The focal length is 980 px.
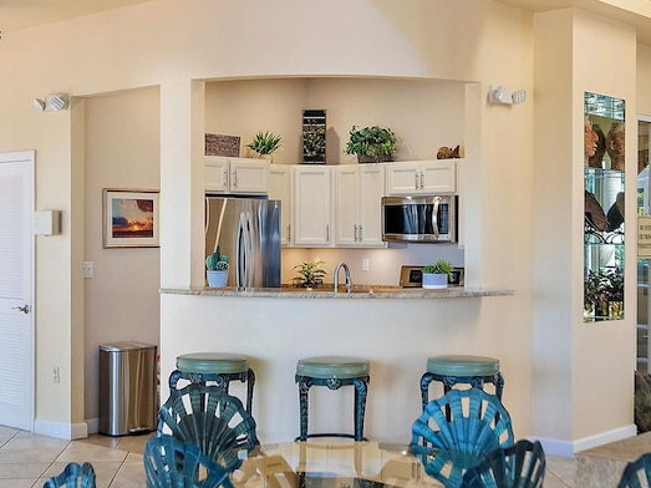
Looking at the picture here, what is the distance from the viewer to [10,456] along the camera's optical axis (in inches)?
252

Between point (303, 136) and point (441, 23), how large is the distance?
8.11 feet

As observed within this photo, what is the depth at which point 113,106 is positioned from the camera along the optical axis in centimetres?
715

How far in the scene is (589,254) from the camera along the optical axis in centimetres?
653

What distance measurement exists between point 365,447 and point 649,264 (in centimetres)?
480

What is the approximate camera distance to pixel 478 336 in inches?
239

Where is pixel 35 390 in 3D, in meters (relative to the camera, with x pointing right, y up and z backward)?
(-2.13, -1.07, -7.14)

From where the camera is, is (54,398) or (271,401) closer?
(271,401)

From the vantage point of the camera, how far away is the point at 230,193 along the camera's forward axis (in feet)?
24.7

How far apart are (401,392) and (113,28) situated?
10.1 ft

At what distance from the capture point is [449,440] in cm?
379

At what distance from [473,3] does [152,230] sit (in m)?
2.98

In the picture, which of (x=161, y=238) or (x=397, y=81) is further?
(x=397, y=81)

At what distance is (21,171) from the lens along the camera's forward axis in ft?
23.7

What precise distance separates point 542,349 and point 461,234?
1.24 meters

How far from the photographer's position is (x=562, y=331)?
6.38m

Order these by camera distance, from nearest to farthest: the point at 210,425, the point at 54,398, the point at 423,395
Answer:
the point at 210,425 < the point at 423,395 < the point at 54,398

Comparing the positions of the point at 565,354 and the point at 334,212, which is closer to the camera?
the point at 565,354

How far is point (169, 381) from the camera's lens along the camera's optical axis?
5.73 meters

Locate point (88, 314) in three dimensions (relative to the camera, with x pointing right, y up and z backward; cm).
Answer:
(-171, -51, -705)

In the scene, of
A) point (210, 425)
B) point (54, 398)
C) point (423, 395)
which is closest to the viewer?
point (210, 425)

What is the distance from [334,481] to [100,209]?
423cm

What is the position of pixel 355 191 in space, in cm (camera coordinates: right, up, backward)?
(24, 43, -792)
